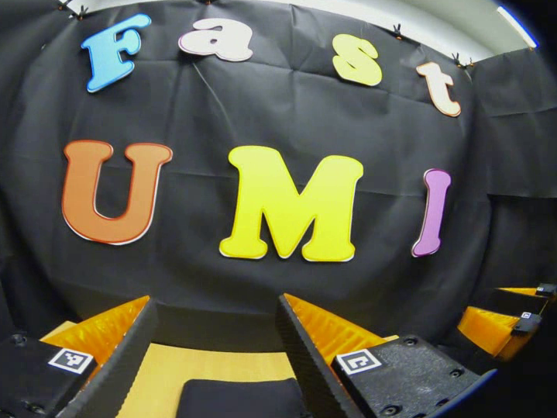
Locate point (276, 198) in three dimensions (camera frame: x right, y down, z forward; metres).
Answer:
(-0.005, -0.028, 0.564)

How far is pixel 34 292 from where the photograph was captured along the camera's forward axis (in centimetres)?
42.0

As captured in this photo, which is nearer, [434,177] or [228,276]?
[228,276]

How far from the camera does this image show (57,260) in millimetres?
441

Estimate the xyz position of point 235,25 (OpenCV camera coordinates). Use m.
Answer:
(-0.094, -0.662, 0.576)

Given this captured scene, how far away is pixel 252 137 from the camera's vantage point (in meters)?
0.563

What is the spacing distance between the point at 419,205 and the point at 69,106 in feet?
3.479

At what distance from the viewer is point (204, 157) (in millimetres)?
548

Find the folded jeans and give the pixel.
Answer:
(241, 409)

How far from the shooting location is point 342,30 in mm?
651

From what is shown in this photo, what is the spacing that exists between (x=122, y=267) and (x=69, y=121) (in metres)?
0.493

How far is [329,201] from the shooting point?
0.590 meters

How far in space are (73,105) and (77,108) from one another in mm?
24

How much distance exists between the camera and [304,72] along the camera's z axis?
0.605 meters

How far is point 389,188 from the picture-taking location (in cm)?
62.7

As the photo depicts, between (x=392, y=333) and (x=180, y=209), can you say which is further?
(x=392, y=333)

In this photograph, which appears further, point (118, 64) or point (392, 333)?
point (392, 333)

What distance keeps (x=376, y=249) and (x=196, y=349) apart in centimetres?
57.2

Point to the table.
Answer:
(152, 399)
